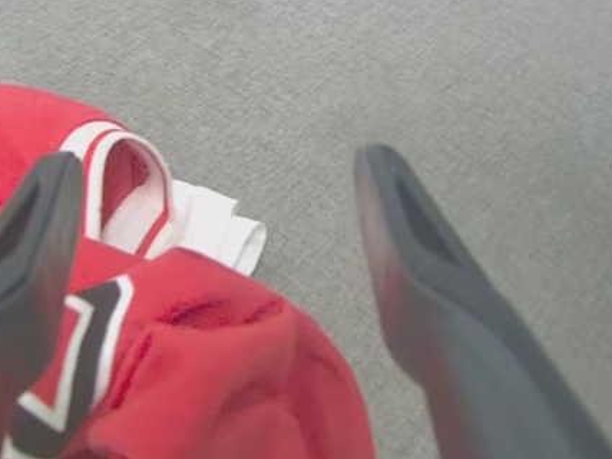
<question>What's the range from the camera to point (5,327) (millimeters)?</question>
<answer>About 77 millimeters.</answer>
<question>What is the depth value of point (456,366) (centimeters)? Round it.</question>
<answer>I'd estimate 7 centimeters.</answer>
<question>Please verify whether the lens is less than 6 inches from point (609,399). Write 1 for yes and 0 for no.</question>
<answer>0</answer>
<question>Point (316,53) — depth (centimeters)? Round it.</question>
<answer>Somewhere near 34 centimeters.</answer>
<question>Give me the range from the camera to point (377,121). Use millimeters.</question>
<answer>The depth is 314 millimeters.</answer>
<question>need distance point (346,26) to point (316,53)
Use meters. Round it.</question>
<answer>About 0.03 meters, straight-line.</answer>
